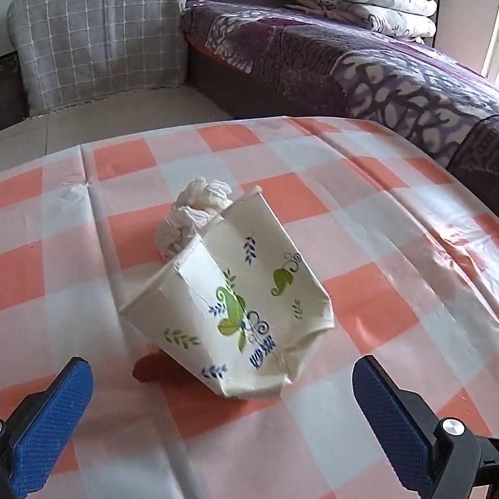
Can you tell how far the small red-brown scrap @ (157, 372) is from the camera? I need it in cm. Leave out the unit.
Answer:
16.3
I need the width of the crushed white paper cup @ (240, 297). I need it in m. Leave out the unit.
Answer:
0.074
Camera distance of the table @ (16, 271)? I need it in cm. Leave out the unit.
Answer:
20.0
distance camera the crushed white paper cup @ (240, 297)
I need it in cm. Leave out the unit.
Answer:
14.9
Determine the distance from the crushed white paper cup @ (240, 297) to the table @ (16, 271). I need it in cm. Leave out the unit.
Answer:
16.8
